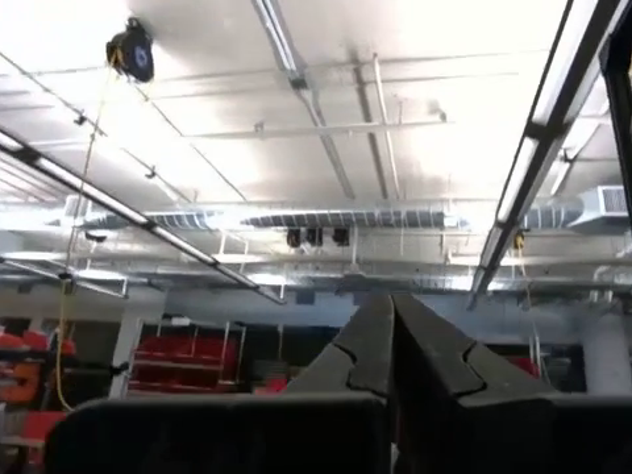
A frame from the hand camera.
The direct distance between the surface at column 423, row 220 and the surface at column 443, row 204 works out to 0.25 m.
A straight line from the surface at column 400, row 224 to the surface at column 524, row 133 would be 2.21 m long.
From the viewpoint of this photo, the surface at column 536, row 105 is 1.85 m away.
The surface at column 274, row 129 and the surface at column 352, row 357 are 3.54 m apart.
